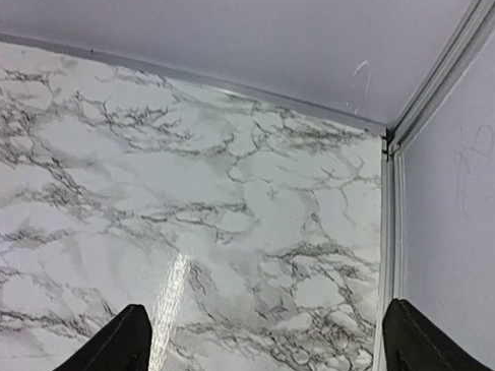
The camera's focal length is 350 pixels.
The distance separating the metal corner post located at (456, 48) from the fingertips is forty-three centimetres.
